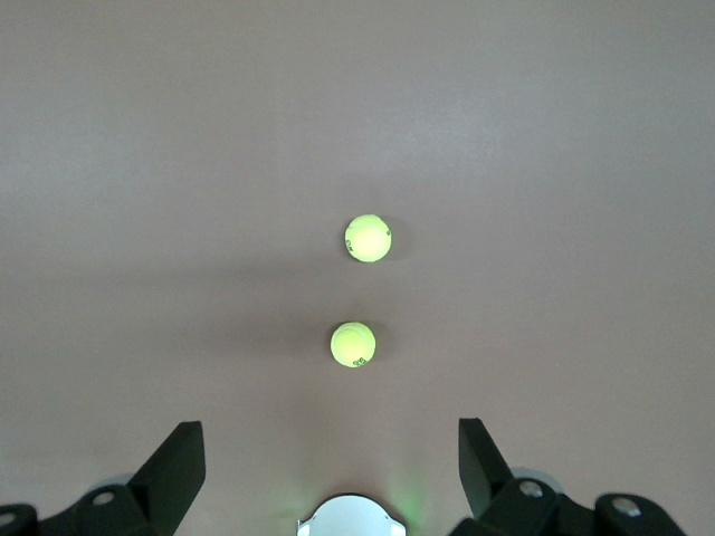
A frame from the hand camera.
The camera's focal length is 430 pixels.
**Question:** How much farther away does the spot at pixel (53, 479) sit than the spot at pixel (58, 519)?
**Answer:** That's about 667 mm.

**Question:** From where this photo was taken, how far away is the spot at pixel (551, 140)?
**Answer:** Depth: 620 mm.

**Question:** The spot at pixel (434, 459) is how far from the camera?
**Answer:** 730 mm or so.

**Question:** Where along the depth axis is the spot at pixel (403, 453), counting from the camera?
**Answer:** Depth: 731 mm.

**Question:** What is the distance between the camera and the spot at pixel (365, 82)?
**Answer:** That's 616 mm.

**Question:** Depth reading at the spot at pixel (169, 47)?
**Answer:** Estimated at 618 mm.

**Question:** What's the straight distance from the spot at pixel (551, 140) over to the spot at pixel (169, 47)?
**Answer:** approx 567 mm

